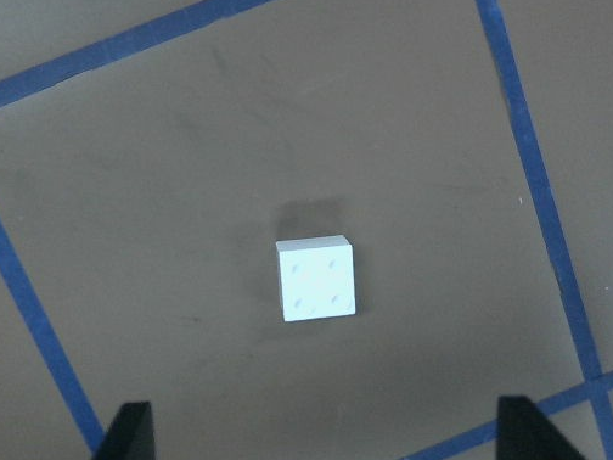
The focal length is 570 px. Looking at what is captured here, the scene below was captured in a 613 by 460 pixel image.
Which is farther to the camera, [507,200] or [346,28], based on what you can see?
[507,200]

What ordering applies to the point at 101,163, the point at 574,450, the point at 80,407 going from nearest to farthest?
1. the point at 574,450
2. the point at 101,163
3. the point at 80,407

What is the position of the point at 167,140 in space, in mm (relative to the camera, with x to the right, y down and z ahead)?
(-61, -39, 242)

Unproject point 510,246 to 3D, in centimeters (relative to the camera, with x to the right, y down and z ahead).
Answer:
(9.6, 0.8, 27.4)

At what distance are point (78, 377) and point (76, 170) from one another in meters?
0.096

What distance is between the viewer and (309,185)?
0.255 meters

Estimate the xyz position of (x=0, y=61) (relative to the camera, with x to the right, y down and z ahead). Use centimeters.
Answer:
(-12.7, -7.0, 22.6)

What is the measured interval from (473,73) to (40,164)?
194mm

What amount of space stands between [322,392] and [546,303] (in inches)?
4.61

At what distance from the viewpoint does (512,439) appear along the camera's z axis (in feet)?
0.457

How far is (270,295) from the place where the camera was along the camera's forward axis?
10.37 inches

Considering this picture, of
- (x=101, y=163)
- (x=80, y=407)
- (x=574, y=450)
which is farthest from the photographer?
(x=80, y=407)

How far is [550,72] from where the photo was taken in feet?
0.846

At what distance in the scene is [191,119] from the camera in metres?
0.242

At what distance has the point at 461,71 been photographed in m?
0.253

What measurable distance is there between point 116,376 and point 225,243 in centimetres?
8.1

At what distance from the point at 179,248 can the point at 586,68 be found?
0.662 ft

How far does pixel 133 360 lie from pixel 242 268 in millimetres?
67

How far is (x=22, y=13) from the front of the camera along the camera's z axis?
0.224m

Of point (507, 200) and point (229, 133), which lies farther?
point (507, 200)

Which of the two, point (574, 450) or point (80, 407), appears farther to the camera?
point (80, 407)

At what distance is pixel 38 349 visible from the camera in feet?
0.834

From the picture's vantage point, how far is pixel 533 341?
286mm
